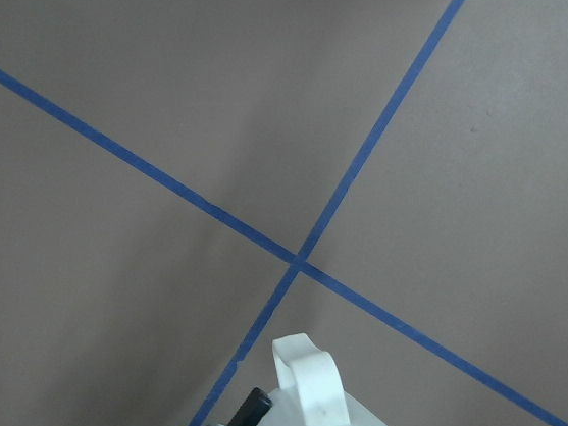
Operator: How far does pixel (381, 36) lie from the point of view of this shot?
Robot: The z-distance from the camera to pixel (381, 36) is 0.425 m.
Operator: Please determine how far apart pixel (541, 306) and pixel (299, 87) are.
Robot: The Euclidean distance from pixel (541, 306) to pixel (299, 87) measures 0.298 m.
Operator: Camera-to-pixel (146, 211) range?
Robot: Pixel (146, 211) is at a depth of 0.414 m.
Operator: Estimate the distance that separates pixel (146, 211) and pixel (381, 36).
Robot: The estimated distance from pixel (381, 36) to pixel (146, 211) is 0.260 m.
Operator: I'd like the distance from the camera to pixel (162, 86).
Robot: From the look of it, pixel (162, 86) is 0.415 m from the camera.
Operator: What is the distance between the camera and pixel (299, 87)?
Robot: In this image, the depth of pixel (299, 87) is roughly 0.421 m.
